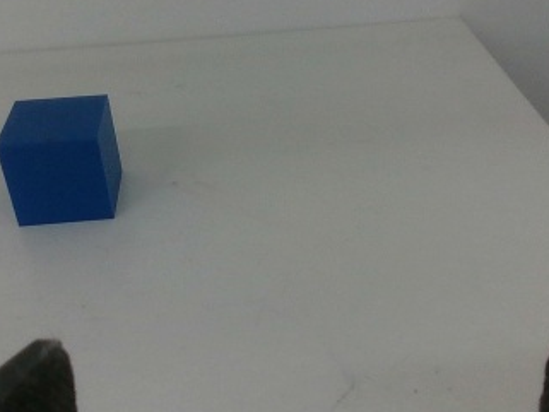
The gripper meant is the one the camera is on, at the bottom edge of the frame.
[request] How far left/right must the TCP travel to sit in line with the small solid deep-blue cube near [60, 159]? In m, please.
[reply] 0.112 m to the left
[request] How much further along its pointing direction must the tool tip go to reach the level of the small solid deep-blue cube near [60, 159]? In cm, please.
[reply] 27.1 cm
